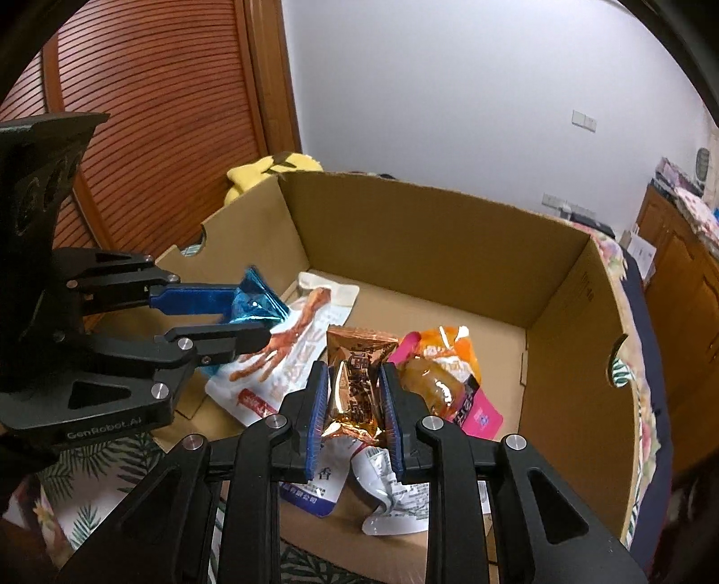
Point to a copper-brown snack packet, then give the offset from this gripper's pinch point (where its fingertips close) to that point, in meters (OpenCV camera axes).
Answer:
(355, 382), offset (0.000, -0.002, -0.020)

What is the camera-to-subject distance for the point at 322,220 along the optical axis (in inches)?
10.95

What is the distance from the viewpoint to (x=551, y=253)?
0.185 m

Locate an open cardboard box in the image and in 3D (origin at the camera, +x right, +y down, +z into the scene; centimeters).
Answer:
[427,234], at (6.7, -5.6, 23.5)

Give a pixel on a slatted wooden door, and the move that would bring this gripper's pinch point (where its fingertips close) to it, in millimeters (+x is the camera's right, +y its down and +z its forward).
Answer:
(148, 112), offset (-566, -551, 350)

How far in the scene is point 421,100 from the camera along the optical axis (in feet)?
4.471

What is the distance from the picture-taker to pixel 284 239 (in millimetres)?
287

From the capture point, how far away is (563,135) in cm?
107.2

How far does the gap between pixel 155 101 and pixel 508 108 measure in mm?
1712

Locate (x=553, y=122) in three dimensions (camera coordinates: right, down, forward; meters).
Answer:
(1.186, -1.034, 1.054)

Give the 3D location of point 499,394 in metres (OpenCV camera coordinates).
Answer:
(0.127, 0.083, 0.204)

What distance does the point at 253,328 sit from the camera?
0.133 meters

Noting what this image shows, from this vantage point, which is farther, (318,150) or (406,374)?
(318,150)

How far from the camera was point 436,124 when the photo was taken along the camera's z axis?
144.1cm

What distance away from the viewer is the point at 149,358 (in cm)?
8.6

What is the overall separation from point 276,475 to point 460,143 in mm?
1870

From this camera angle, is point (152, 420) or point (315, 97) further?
point (315, 97)

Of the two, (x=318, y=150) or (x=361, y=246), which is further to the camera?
(x=318, y=150)

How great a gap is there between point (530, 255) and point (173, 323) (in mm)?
298

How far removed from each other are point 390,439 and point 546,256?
203 mm
